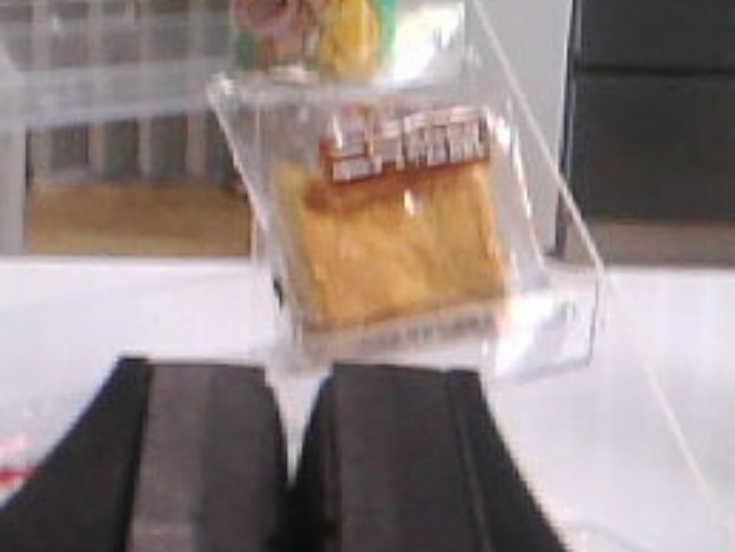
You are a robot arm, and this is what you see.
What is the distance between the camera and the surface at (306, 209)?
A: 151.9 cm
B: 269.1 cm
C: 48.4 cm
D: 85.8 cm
C
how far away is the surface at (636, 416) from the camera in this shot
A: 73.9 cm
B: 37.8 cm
A
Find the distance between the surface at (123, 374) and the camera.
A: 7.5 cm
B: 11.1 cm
B
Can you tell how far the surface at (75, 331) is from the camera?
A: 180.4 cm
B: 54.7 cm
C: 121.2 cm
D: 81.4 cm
D
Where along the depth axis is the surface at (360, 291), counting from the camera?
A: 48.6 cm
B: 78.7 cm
A
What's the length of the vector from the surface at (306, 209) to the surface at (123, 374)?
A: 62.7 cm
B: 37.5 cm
B
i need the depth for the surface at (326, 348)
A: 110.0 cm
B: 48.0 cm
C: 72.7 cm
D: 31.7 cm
B
